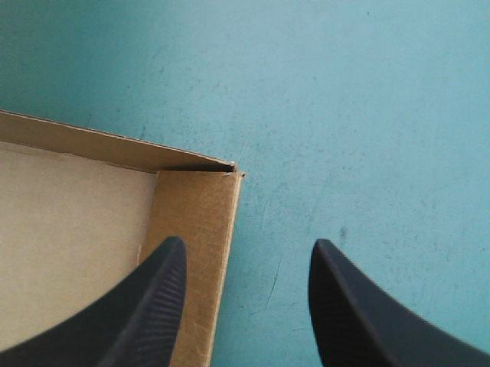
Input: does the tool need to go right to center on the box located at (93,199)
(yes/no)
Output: no
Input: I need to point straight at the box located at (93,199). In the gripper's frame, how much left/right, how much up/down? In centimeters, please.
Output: 12.9cm left, 6.6cm down.
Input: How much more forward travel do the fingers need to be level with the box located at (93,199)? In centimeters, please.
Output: 18.6cm forward.
